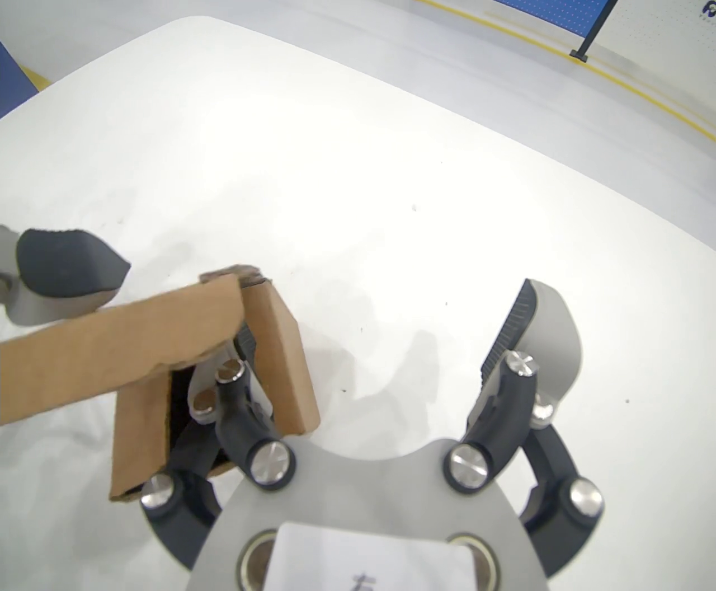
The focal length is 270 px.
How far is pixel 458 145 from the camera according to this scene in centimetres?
32.5

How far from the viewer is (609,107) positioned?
1.789 m

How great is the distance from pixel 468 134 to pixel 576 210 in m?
0.157

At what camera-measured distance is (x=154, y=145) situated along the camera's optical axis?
276 millimetres

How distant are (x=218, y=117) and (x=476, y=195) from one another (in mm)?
307

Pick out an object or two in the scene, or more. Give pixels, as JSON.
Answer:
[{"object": "open carton", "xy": [140, 335]}]

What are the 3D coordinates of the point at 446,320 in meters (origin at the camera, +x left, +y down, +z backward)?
(-0.071, 0.036, -0.222)

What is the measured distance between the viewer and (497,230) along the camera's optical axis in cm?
27.0

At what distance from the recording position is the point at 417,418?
186mm

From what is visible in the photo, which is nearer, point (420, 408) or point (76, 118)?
point (420, 408)

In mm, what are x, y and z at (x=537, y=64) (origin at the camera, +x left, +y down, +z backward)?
(-1333, -1596, -1944)

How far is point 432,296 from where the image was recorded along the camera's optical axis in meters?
0.230

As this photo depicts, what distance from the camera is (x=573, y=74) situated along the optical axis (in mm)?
1954

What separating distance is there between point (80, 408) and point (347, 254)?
227 millimetres

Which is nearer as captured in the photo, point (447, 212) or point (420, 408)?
point (420, 408)

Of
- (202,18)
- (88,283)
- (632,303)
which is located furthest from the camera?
(202,18)

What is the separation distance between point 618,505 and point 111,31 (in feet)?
9.904

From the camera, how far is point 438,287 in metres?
0.235
